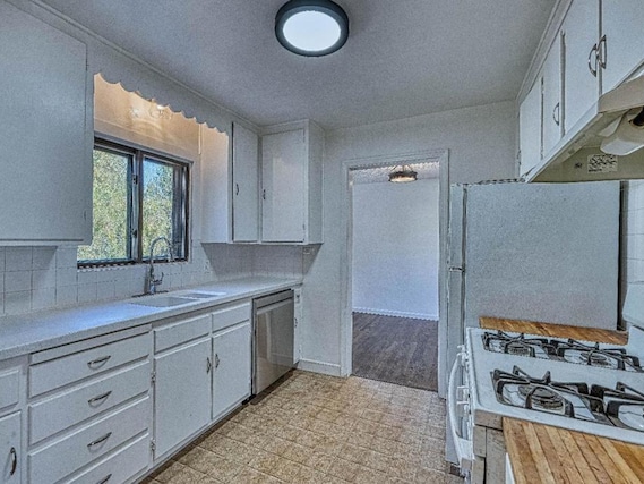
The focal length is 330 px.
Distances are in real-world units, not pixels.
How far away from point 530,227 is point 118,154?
107 inches

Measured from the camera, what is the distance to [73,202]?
162 centimetres

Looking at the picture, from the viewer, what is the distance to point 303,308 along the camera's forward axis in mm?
3344

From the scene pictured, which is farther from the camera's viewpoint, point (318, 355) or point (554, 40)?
point (318, 355)

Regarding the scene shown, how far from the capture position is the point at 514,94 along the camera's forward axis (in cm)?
248

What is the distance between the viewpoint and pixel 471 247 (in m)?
1.92

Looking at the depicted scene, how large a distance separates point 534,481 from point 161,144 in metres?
2.86

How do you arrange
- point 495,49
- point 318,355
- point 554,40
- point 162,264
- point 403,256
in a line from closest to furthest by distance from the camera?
point 554,40 < point 495,49 < point 162,264 < point 318,355 < point 403,256

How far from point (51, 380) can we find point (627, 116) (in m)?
2.15

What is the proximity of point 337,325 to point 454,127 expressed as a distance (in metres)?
2.07

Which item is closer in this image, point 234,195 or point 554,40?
point 554,40

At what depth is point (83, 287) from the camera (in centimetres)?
199

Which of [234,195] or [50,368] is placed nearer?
[50,368]

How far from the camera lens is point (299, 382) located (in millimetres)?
3029

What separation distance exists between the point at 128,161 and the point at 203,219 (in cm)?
77

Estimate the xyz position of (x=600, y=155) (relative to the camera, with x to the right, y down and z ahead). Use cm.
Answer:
(119, -37, 143)

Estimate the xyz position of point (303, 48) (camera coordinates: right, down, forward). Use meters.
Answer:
(-0.10, -1.02, 1.72)

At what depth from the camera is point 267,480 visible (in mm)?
1786

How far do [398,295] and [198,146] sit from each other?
3.99 metres

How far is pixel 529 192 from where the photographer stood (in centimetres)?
179

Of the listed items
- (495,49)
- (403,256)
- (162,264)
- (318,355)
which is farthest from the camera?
(403,256)

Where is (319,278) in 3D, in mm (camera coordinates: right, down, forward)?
(-25, 363, 3282)

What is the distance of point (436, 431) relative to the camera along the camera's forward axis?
228 centimetres
